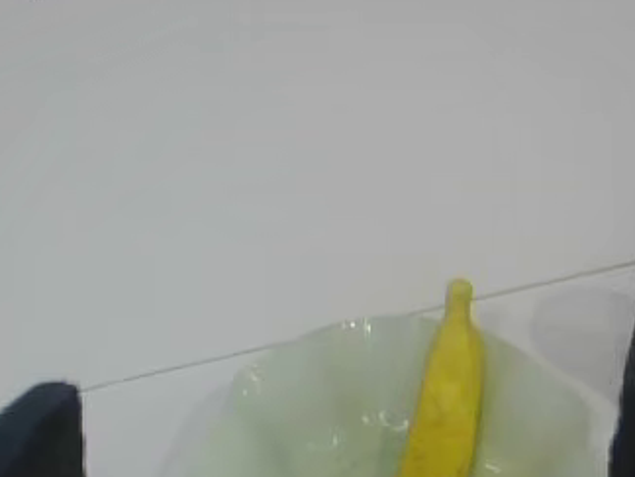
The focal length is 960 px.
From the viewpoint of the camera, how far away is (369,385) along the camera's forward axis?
59.4 centimetres

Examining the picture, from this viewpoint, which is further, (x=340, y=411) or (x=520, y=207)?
(x=520, y=207)

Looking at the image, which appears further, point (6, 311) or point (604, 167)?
point (604, 167)

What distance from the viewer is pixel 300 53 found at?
3.117 feet

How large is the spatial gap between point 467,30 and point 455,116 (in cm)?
15.6

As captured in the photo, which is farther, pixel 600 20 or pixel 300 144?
pixel 600 20

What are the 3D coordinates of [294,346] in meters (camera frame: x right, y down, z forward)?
(-0.014, 0.065, 0.583)

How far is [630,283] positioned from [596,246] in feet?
0.141

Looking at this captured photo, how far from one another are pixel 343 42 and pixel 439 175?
0.235 metres

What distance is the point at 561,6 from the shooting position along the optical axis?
99.9cm

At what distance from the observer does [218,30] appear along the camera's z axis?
3.247 ft

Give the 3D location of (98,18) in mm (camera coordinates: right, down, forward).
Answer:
(-232, -233, 1018)

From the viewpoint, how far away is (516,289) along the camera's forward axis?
69.1 cm

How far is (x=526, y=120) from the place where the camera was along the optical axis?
2.783 feet

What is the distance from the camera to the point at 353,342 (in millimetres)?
592

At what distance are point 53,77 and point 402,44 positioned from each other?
0.344 metres

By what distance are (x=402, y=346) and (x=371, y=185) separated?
0.736 feet

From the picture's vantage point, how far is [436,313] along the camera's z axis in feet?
2.218

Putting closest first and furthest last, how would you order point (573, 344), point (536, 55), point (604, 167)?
1. point (573, 344)
2. point (604, 167)
3. point (536, 55)

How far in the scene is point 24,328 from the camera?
68.4cm

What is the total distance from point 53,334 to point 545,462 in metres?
0.344

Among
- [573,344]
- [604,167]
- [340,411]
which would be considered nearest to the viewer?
[340,411]

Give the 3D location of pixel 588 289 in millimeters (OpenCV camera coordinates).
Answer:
(193, 36, 688)
